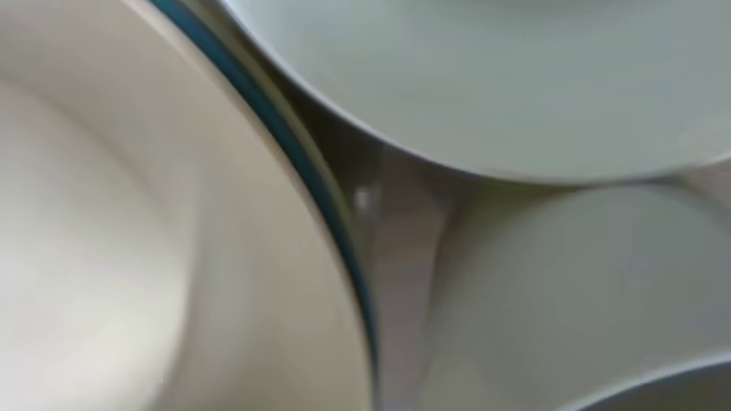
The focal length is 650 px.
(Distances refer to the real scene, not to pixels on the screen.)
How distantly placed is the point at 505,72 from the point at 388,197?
7.0 cm

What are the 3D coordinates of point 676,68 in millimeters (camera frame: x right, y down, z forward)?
(53, -23, 106)

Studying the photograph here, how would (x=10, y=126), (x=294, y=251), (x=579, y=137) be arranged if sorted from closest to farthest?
(x=579, y=137) → (x=294, y=251) → (x=10, y=126)

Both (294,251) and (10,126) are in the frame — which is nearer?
(294,251)

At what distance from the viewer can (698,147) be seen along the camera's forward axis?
9.5 cm

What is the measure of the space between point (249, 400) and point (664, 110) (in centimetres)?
12.0

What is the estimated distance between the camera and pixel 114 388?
17.8 cm

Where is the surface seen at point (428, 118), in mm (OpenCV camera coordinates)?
(10, -13, 100)

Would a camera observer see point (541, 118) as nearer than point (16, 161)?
Yes

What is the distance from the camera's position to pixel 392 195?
6.92 inches

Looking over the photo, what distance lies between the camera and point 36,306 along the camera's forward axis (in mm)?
167

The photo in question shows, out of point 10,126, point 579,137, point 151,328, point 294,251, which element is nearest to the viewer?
point 579,137

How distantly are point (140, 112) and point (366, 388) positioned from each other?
0.07 m

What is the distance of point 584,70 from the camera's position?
111 mm

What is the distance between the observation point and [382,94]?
100mm

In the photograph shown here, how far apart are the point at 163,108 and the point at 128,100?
0.01 meters

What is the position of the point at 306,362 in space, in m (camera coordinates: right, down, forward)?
(-0.012, 0.034, 0.140)

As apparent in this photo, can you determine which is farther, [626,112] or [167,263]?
[167,263]

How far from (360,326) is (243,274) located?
0.156 feet

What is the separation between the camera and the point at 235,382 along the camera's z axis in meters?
0.17

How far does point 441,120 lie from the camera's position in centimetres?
10.1

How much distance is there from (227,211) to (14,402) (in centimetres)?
9.1

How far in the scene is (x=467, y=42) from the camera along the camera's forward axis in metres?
0.12
